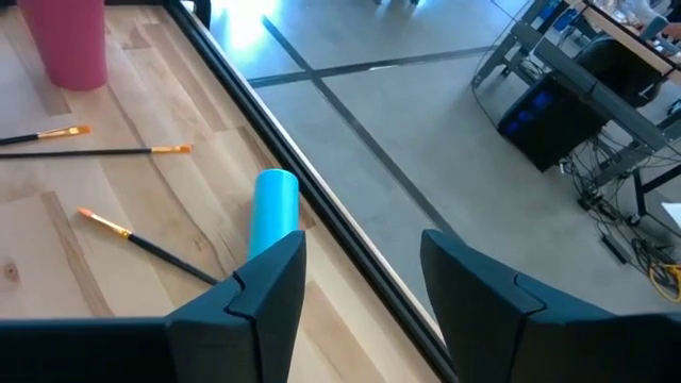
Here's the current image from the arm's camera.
Input: From the camera's view, does putting your hand on the left side of the pink cup and pushing move the pink cup toward the teal bottle seen at x=275, y=207?
Output: yes
Input: If you cut the photo in half but wanted to keep the pink cup, which half would you throw away, right or left?
Output: right
Input: After a horizontal flip of this photo, the gripper would be on which side of the teal bottle seen at x=275, y=207: left or right?
Output: left
Input: Scanning this photo from top to bottom, which do you reach first, the pink cup or the teal bottle seen at x=275, y=207?
Output: the pink cup
